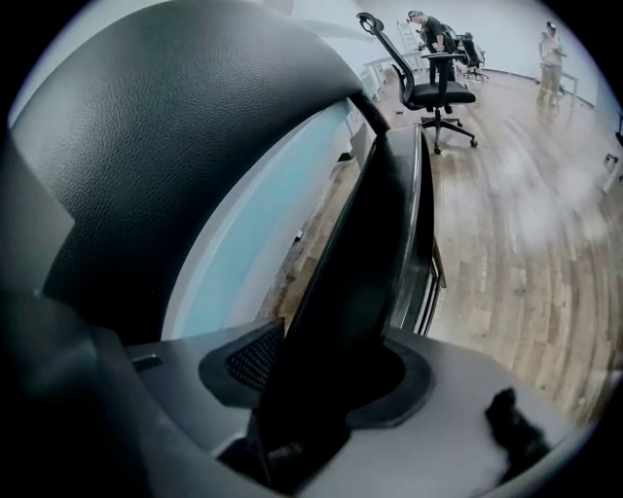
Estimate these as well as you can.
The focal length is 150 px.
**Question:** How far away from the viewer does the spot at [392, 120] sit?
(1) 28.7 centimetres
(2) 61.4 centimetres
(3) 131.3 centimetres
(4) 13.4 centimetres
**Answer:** 3

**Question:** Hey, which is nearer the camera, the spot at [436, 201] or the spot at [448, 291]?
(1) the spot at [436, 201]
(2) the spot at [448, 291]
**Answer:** 2

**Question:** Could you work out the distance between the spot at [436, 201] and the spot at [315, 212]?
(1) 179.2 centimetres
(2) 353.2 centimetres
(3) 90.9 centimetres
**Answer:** 3

